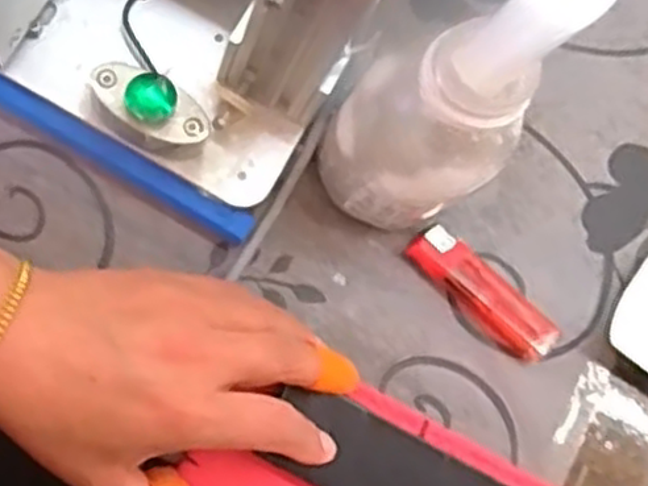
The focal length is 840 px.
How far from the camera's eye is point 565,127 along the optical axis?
473mm

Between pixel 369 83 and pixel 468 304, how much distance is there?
13.1cm

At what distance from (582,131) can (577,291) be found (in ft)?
0.278

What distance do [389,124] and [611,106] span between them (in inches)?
6.97

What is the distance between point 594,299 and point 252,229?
17.3 cm

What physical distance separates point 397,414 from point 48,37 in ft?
0.802

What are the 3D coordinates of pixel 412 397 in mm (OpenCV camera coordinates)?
(39, 73, 423)

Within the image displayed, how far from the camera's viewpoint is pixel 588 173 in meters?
0.471

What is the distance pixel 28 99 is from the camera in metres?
0.393

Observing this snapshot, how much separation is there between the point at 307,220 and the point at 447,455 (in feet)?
0.411

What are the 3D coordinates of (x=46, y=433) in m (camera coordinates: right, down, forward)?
(-0.109, 0.076, 0.319)

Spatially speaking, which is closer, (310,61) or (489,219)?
(310,61)

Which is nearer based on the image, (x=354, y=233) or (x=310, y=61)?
(x=310, y=61)

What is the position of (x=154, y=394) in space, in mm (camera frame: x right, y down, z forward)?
(-66, 59, 321)

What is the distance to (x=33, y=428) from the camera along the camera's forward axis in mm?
318

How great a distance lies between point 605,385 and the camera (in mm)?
446

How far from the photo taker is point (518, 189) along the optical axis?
1.506ft

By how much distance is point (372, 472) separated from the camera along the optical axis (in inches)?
15.44

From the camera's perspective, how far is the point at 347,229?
1.423 feet

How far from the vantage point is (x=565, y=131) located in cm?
47.2
